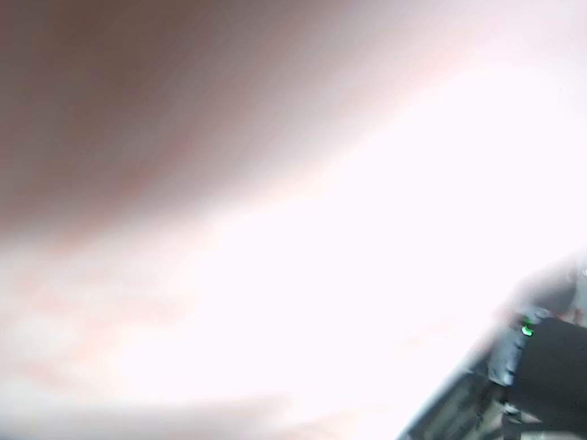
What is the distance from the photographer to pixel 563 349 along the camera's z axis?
28.2cm

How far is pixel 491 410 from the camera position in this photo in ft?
0.909

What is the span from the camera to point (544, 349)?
11.21 inches

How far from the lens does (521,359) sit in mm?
285

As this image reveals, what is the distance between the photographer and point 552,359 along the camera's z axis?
28.1 centimetres
